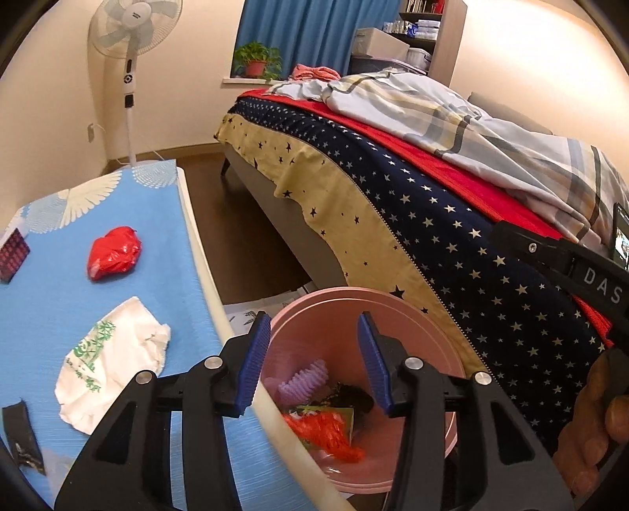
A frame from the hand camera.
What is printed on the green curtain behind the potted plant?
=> The curtain is blue, not green, and no print is visible on it.
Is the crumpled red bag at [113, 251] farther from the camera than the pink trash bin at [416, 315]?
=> No
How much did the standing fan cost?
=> Can't tell from the photo.
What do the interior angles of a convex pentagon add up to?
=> 540 degrees
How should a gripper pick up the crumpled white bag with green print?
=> Pinch a raised fold gently, then lift.
